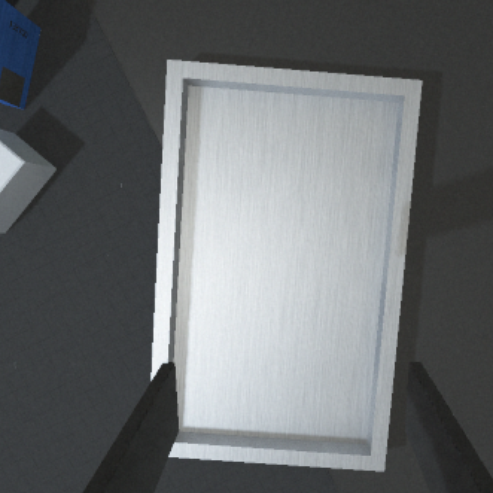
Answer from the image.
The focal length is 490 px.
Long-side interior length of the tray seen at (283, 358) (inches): 7.8
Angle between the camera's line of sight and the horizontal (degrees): 84
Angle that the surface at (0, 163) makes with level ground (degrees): 0
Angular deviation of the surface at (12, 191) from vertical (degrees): 0
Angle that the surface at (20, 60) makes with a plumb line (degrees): 0
